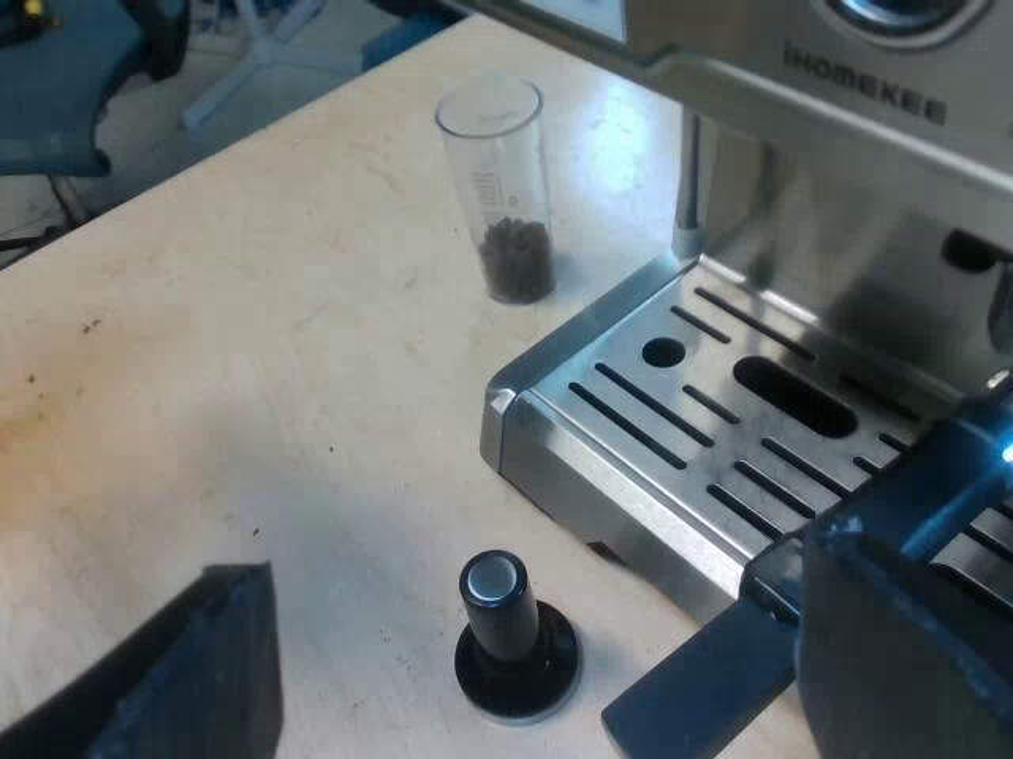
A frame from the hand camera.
Operator: Point to the tamper. (Use N/A if it's out of view.)
Robot: (512, 631)
